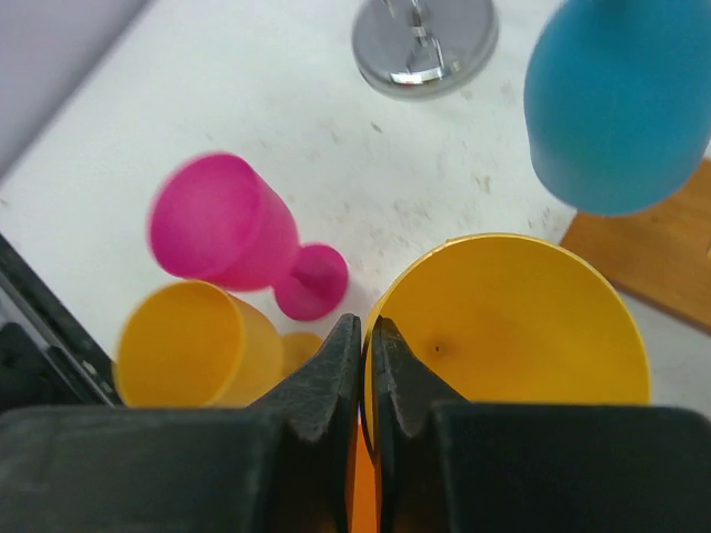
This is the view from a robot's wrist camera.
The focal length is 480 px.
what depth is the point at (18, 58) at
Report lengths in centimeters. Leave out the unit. 58.0
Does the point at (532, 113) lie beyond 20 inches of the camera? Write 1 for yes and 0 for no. 0
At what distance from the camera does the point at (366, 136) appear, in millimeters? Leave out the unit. 479
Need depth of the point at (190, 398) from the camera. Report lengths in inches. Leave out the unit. 12.3
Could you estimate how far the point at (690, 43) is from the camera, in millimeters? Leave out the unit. 152
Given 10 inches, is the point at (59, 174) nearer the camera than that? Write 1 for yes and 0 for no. 0
